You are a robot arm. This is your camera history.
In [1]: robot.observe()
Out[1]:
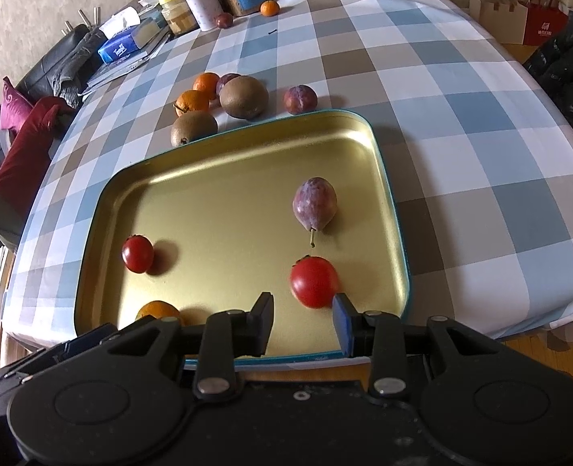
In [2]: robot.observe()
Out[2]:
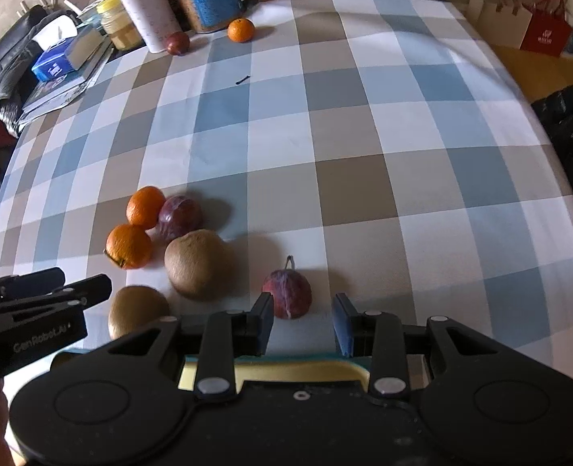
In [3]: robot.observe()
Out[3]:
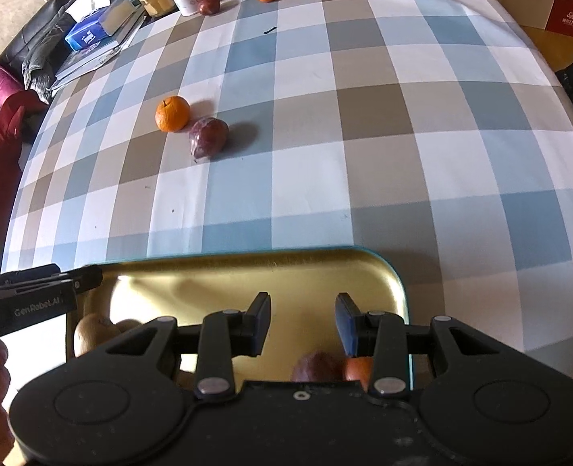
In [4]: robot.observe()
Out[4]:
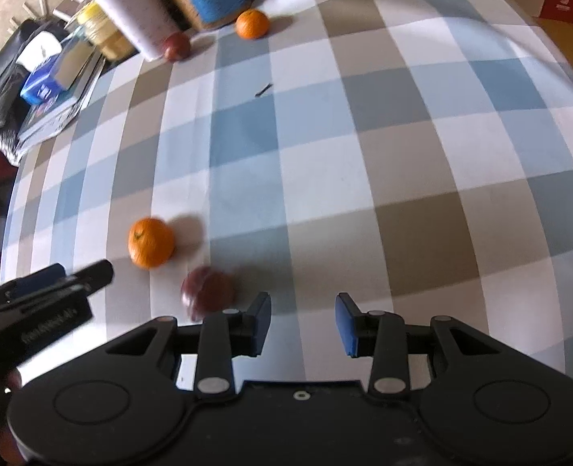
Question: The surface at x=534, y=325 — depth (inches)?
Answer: 5.8 inches

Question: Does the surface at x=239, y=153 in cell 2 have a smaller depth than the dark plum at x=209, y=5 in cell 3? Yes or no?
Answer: Yes

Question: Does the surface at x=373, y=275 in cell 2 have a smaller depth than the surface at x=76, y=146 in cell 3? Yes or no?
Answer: Yes

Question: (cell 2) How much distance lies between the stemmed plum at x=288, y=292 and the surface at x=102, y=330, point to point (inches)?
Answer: 7.9 inches

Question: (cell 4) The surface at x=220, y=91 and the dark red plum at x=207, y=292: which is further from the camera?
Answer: The surface at x=220, y=91

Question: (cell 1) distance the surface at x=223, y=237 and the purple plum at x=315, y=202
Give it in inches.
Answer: 3.8 inches

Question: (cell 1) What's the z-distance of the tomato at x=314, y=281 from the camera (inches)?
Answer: 7.7 inches

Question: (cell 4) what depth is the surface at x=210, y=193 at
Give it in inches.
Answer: 9.6 inches

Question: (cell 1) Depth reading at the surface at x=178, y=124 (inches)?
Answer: 11.7 inches

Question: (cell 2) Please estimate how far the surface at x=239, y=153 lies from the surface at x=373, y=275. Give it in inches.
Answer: 6.7 inches

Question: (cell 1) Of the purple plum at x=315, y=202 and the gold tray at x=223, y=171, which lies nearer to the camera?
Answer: The purple plum

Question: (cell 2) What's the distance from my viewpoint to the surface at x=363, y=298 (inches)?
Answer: 8.7 inches

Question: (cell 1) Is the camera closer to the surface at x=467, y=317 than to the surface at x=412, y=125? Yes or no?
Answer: Yes

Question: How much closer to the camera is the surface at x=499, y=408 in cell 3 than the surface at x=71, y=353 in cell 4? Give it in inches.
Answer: 8.2 inches

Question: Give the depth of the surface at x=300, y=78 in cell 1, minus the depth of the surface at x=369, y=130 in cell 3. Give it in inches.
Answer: 4.0 inches

